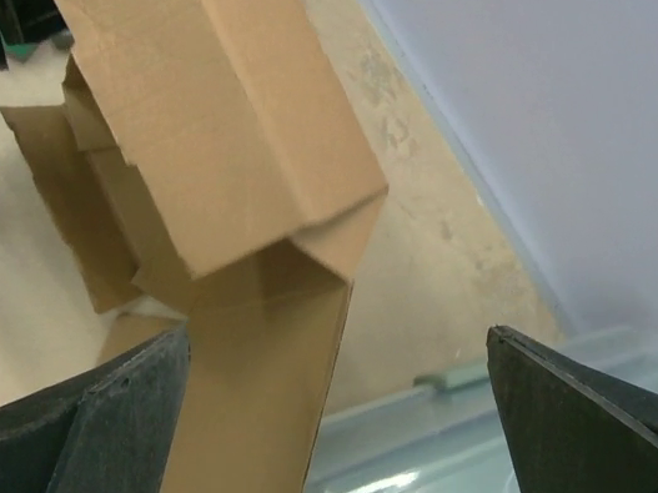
**Question:** How far must the fingertips go to be at the cardboard at (201, 137)? Round it.
**Answer:** Estimated at 5 inches.

